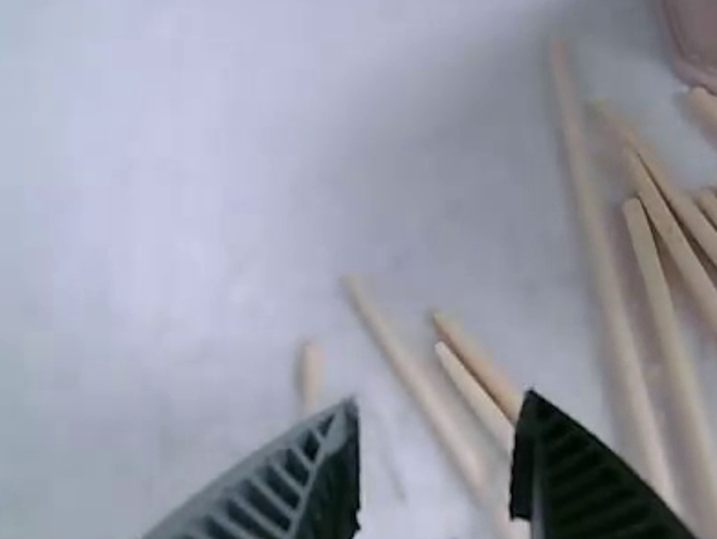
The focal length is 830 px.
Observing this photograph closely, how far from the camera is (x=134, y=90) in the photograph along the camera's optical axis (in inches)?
9.61

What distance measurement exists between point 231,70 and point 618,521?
177 millimetres

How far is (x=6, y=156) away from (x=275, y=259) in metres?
0.088

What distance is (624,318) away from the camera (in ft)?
0.659

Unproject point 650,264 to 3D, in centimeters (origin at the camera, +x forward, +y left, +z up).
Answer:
(20.3, -7.2, 0.1)

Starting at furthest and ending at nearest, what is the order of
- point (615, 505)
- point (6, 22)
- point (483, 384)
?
point (6, 22)
point (483, 384)
point (615, 505)

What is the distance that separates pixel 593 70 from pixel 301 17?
8.4 centimetres

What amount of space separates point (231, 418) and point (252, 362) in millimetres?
15

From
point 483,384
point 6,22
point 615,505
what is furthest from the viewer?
point 6,22

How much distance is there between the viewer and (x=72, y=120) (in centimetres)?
24.5

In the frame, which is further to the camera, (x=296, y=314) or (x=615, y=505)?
(x=296, y=314)

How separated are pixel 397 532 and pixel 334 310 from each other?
56 millimetres

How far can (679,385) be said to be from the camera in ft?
0.636

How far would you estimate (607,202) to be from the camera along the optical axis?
0.210 meters

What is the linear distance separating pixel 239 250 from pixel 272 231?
0.033 feet

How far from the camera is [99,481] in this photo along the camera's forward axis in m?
0.209

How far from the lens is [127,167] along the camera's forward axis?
0.777ft

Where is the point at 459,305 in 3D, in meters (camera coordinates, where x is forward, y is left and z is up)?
(0.209, -0.025, -0.009)

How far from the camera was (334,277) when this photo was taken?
216 mm

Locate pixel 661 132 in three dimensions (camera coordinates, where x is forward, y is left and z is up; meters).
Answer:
(0.214, -0.079, 0.036)

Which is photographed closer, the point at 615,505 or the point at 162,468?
the point at 615,505

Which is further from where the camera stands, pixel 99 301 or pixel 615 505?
pixel 99 301

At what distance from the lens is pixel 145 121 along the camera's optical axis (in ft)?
0.789
